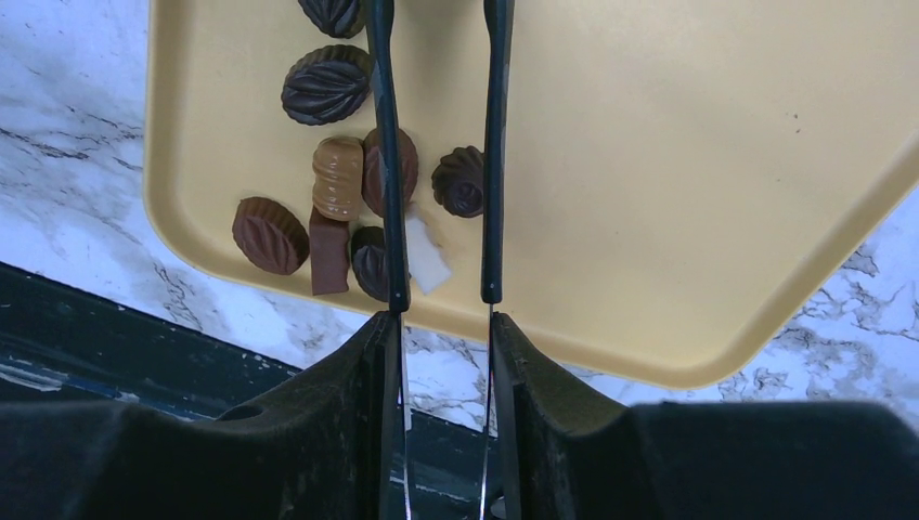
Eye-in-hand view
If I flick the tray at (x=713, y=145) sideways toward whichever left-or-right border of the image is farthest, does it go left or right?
left

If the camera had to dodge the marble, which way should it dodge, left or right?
right

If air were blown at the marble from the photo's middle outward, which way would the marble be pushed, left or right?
left

